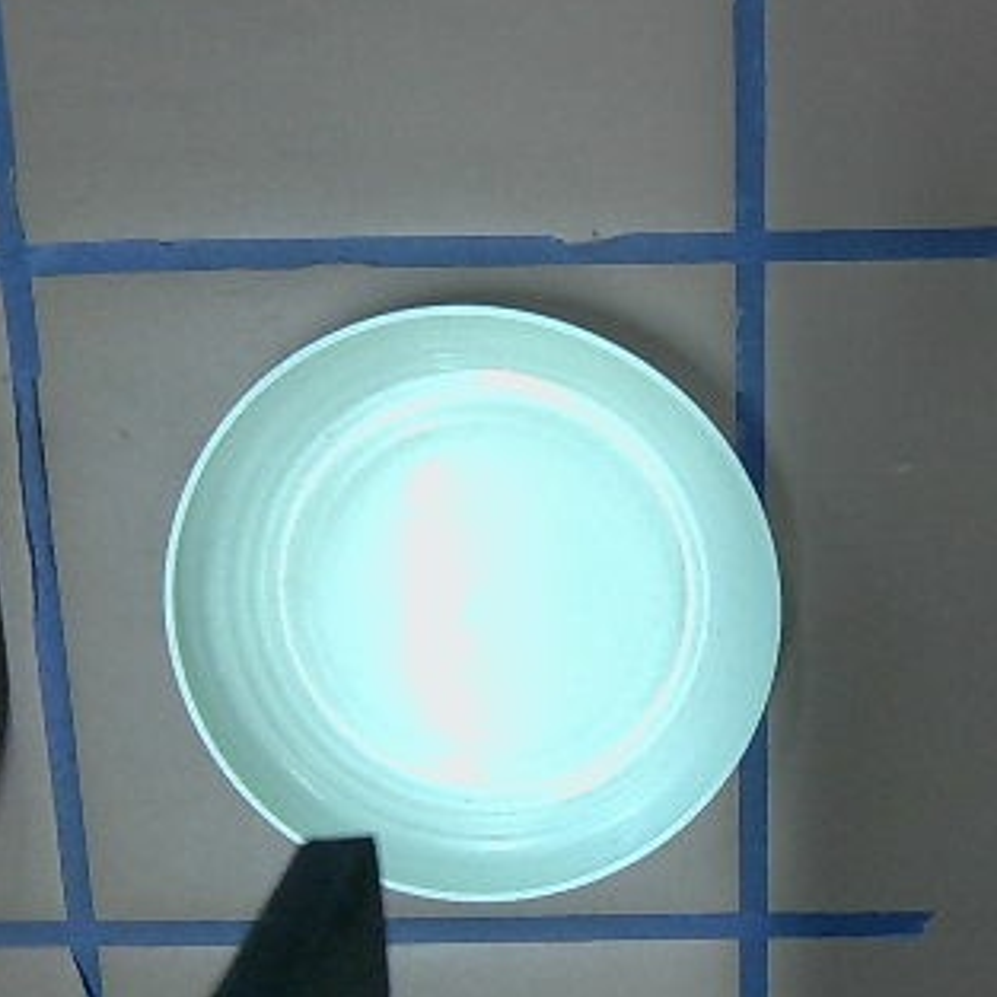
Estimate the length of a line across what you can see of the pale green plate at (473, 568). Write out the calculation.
Real span ~ 19.7 cm
Edges: (195, 466), (751, 736)
Span in the image = sqrt((751 - 195)**2 + (736 - 466)**2) = 618 px
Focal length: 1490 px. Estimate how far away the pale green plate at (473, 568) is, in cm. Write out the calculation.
Distance from the camera = focal length * real span / span in the image = 1490 * 19.7 / 618 = 47.5 cm
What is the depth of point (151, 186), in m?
0.47
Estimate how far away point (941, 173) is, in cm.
47.0
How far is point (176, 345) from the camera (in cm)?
48.0
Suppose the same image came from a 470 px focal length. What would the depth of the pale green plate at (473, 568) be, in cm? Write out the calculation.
Distance from the camera = focal length * real span / span in the image = 470 * 19.7 / 618 = 15.0 cm
